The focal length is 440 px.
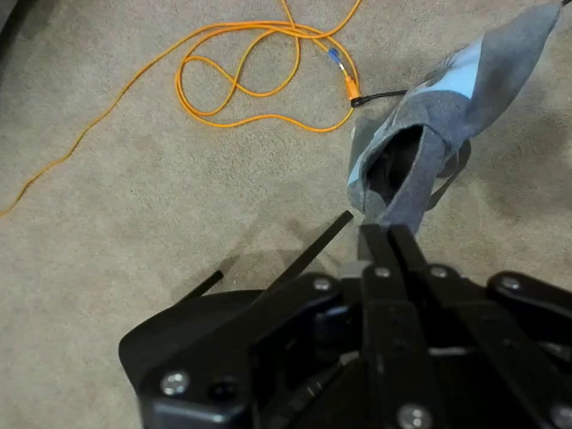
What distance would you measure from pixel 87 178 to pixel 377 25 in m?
0.997

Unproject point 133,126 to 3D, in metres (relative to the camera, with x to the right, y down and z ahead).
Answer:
(-0.458, -0.265, 1.344)

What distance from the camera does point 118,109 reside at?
4.413 feet

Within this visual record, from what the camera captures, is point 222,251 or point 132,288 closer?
point 222,251

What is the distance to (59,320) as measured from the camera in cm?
161.1

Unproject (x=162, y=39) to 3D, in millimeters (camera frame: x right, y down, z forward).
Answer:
(-346, -492, 1253)

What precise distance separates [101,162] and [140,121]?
0.659 feet

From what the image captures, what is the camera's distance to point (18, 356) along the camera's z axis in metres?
1.720

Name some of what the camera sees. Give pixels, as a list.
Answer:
- orange cord [271, 116]

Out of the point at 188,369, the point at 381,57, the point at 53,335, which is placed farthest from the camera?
the point at 53,335

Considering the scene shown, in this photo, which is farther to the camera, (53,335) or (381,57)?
(53,335)

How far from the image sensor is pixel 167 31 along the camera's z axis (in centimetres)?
124.2

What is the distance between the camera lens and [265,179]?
1.251m

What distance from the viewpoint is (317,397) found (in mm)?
87

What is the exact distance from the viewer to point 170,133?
1.308 m

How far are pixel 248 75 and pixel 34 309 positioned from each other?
117.1 cm

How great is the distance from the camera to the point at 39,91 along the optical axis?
1.419m

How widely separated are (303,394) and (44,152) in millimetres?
1586
